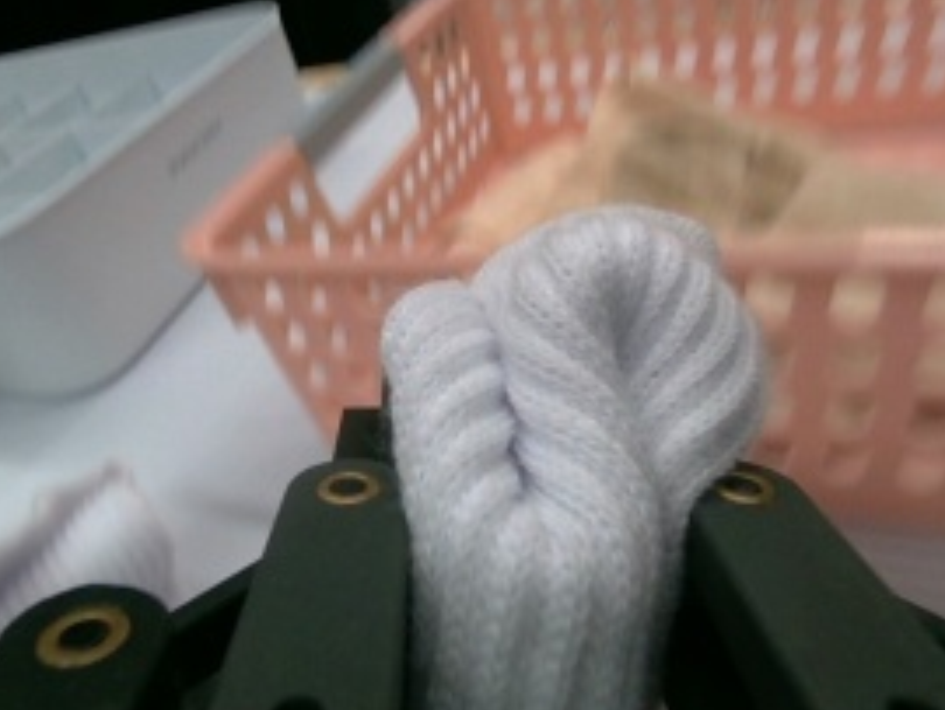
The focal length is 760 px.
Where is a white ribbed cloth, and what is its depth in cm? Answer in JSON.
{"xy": [579, 365], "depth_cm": 7.8}
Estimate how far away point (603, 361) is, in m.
0.078
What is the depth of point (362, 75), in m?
0.273
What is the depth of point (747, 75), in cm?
30.7
